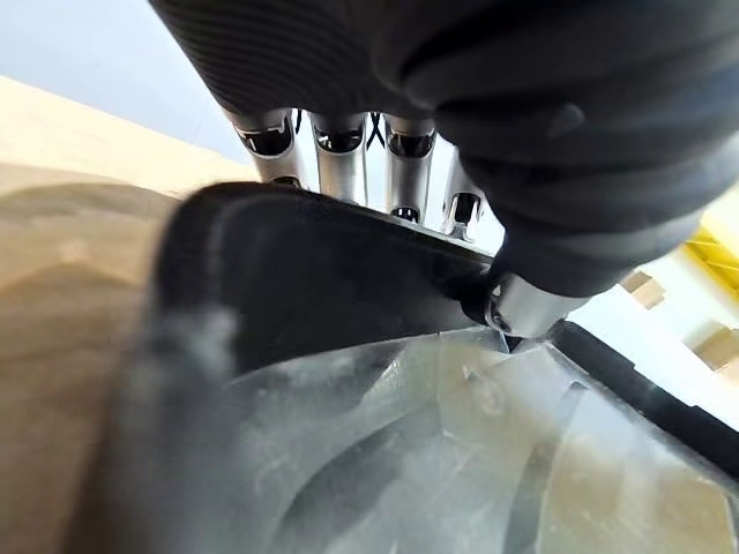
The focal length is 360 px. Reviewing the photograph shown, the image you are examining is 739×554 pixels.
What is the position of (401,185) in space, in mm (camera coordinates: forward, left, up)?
(140, -9, 44)

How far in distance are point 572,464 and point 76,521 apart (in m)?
0.15

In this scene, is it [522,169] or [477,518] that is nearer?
[522,169]

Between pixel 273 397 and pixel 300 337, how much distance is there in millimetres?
22

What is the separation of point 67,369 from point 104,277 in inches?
2.38

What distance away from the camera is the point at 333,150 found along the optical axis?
125 mm

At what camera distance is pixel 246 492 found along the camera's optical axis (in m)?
0.09

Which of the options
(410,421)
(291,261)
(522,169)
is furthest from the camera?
(410,421)

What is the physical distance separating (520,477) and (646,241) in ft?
0.30

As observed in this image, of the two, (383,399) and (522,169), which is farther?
(383,399)

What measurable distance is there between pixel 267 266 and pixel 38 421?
0.352 ft

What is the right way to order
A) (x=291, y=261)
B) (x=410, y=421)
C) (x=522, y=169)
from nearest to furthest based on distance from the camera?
(x=522, y=169)
(x=291, y=261)
(x=410, y=421)

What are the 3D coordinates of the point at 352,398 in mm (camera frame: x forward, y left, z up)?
(116, 8, -32)

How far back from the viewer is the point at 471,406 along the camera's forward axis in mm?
135

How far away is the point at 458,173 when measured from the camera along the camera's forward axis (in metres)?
0.15

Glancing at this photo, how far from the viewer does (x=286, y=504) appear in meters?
0.09

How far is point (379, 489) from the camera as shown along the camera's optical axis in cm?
9.8

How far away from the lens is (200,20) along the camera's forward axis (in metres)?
0.06

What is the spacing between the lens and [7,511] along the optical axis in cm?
9.7

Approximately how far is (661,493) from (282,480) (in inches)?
5.77

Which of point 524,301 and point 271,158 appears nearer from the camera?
point 524,301

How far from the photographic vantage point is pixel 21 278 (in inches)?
6.18

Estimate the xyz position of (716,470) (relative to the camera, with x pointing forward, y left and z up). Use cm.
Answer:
(16.2, -15.3, -7.8)
